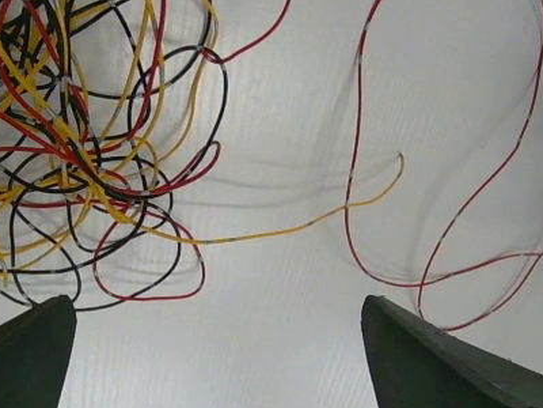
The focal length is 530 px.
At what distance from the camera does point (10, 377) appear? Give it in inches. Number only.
3.9
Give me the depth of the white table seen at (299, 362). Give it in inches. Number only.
11.9
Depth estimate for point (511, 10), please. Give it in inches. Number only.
11.0
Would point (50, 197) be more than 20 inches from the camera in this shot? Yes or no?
No
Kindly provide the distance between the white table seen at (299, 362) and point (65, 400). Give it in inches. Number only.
5.1
